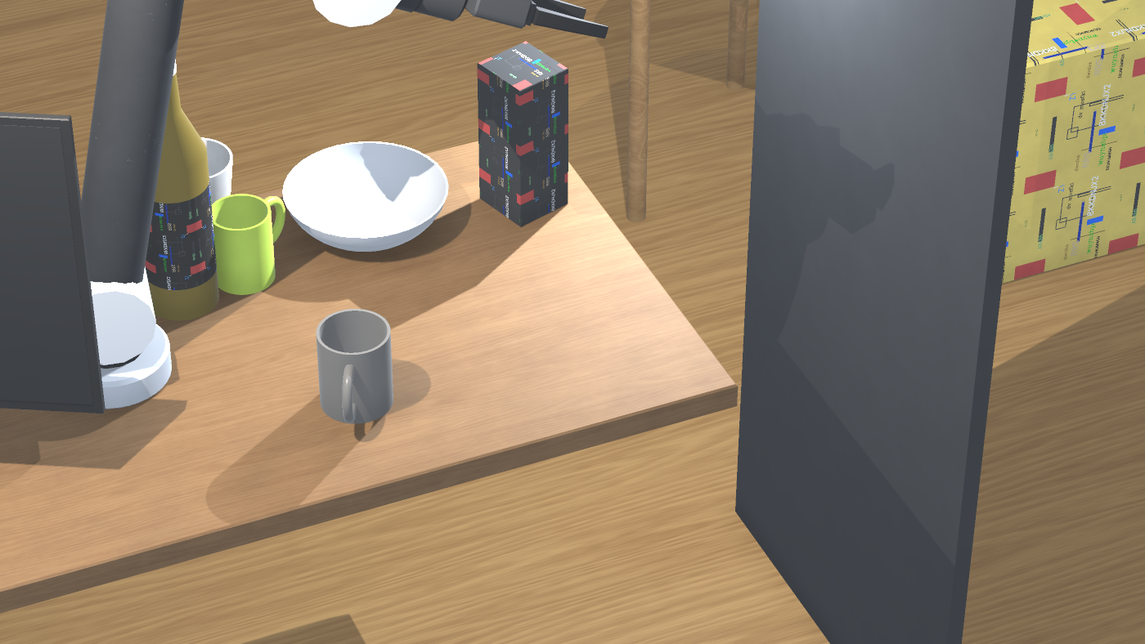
How far is the bowl at 365,194 from me, looking through this camera? No need to be exact. Answer: 3.4 m
Length of the straight line joining the bowl at 365,194 and the box at 523,133? No need to be exact. Answer: 0.2 m
Judging from the image, how far is pixel 162,121 from the bottle at 181,224? No need to be exact. Answer: 0.2 m
How far apart are the mug at 246,241 and pixel 373,164 in real space, point to point? No need to be exact. Answer: 0.2 m
How far apart are pixel 430,146 and pixel 852,8 in real space, point to point? No need to be exact. Answer: 1.4 m
How far is pixel 699,358 away from pixel 172,306? No need to be exact. Answer: 0.5 m
